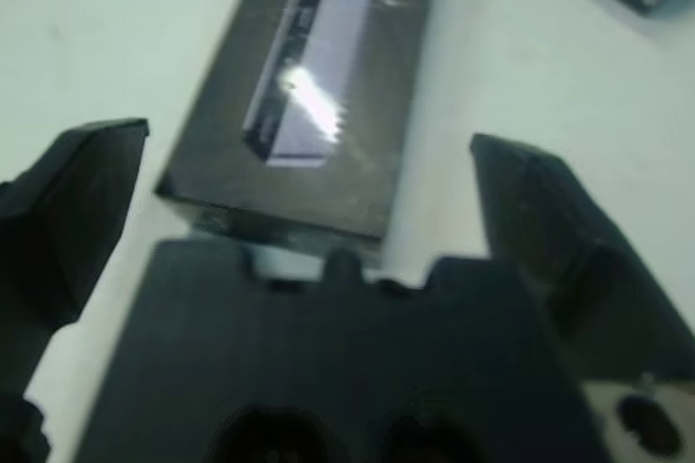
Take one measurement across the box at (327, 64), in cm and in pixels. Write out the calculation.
Real size ≈ 5.1 cm
Endpoints: (221, 44), (414, 82)
Size in the image = √((414 − 221)² + (82 − 44)²) = 197 px
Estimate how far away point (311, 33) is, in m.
0.11
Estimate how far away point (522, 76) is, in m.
0.13
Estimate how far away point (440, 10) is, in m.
0.14
